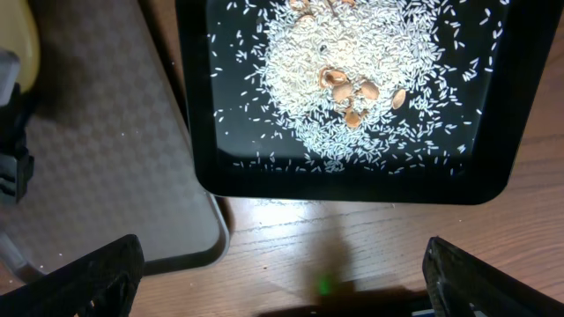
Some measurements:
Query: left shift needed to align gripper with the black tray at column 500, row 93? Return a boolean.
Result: False
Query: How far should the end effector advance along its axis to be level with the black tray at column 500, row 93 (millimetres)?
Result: Approx. 173 millimetres.
